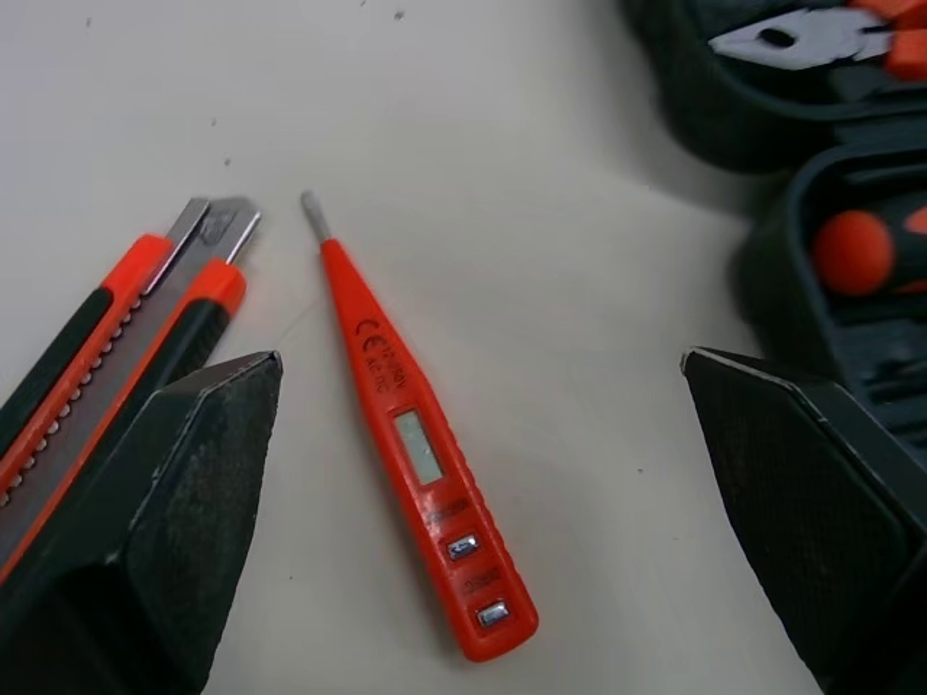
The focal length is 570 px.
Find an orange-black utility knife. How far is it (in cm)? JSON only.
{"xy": [131, 326], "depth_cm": 15.0}
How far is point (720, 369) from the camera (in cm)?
8.9
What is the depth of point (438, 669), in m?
0.121
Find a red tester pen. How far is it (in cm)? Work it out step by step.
Location: (413, 451)
Edge pixels: (320, 250), (508, 650)
Apparent size = √((508 - 320)² + (650 - 250)²) = 442 px
Physical size ≈ 11.1 cm
Depth = focal length · physical size / apparent size = 570 · 11.1 / 442 = 14.3 cm
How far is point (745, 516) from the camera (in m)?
0.080
